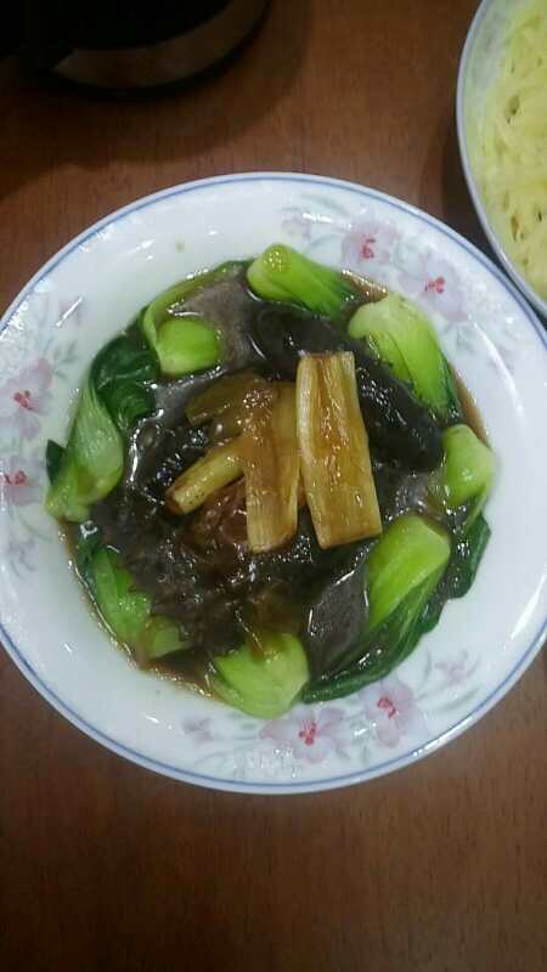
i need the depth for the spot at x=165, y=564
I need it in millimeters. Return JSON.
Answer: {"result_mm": 459}
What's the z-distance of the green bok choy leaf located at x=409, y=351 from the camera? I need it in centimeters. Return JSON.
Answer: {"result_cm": 47.1}
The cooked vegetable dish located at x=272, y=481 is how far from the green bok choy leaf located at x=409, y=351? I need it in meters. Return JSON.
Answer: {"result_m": 0.077}
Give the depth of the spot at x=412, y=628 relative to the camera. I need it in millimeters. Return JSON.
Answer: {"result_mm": 461}
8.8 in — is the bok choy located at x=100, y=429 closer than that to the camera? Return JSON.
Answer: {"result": false}
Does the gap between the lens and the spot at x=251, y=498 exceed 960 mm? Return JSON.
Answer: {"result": false}
